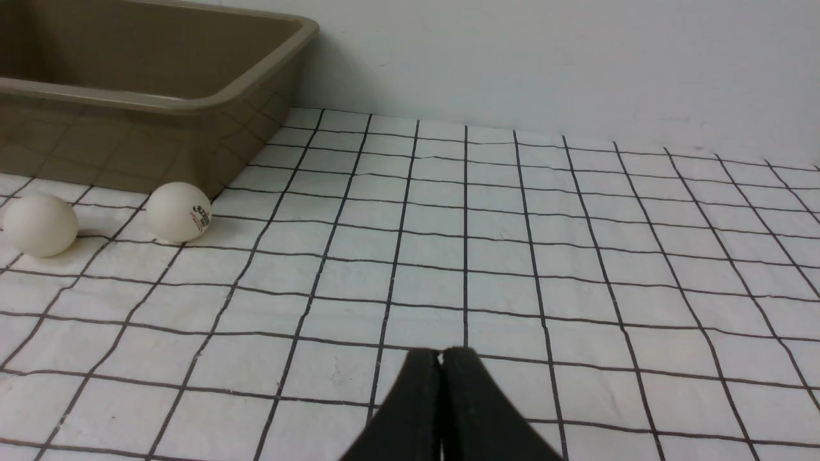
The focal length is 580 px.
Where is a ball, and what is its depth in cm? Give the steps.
Location: (41, 223)
Endpoints: (40, 194), (40, 257)
Apparent span = 257 - 194 = 63 px
Real span ≈ 4.0 cm
Distance = focal length × real span / apparent span = 580 × 4.0 / 63 = 36.8 cm
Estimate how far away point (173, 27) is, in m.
0.56
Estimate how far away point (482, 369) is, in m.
0.10
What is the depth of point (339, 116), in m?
0.58
